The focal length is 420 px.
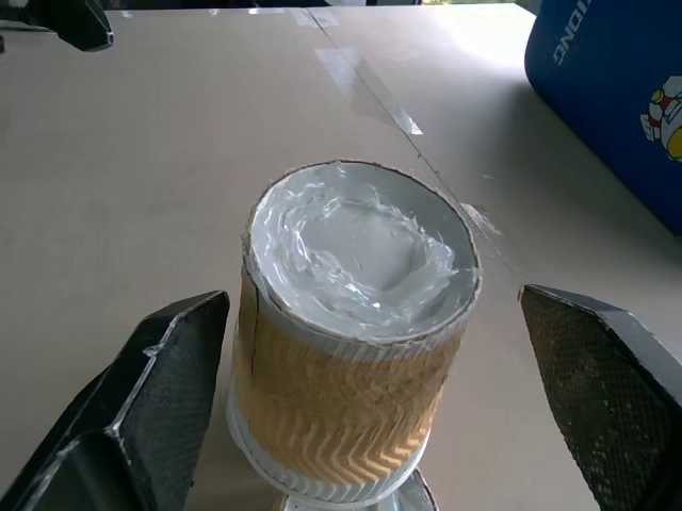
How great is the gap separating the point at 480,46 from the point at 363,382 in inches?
23.81

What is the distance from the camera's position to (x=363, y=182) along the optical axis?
100 mm

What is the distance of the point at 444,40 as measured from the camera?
0.568m

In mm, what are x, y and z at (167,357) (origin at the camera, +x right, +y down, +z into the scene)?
(-27, 17, 68)

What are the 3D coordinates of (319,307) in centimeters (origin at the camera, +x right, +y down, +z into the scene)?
(-0.3, 1.0, 8.3)

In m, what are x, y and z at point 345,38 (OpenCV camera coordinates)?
(0.014, -0.280, 0.541)

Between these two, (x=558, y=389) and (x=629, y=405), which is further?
(x=558, y=389)

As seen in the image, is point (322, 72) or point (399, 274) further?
point (322, 72)

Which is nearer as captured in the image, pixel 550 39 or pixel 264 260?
pixel 264 260

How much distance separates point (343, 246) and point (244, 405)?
50mm

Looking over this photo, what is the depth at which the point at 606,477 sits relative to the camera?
0.070 metres

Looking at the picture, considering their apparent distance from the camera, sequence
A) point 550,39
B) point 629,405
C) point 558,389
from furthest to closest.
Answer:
point 550,39
point 558,389
point 629,405

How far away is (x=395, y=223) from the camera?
0.093 m

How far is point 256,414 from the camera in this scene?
0.102 m

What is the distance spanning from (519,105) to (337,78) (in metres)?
0.206

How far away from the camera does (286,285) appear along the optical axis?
8.5 centimetres

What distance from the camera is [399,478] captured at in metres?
0.109

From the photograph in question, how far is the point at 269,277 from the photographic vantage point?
8.6cm

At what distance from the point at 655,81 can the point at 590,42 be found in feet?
0.268

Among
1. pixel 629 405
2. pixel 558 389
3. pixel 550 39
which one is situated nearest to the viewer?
pixel 629 405

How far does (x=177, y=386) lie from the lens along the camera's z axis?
0.071 meters

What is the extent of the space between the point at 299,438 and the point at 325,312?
0.111 ft
